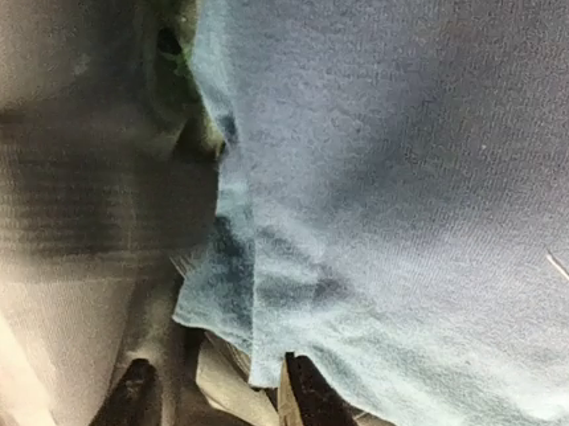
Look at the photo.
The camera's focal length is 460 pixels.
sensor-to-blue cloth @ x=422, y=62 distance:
2.7 inches.
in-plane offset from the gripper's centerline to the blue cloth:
1.3 inches right; 2.7 inches up.
